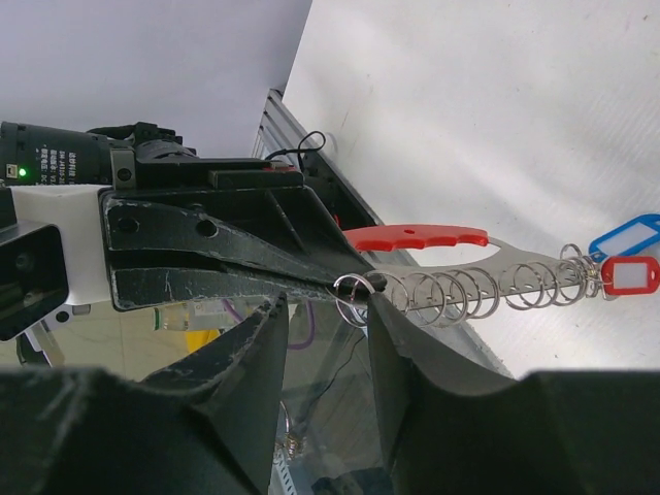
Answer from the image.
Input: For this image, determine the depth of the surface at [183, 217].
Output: About 17.2cm.
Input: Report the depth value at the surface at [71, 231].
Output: 17.8cm.
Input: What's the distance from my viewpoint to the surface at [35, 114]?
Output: The surface at [35, 114] sits about 62.0cm away.
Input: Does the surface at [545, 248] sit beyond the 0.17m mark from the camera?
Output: yep
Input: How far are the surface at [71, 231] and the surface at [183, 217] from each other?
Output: 5.3cm
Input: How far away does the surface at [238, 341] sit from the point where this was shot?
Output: Depth: 9.3cm.
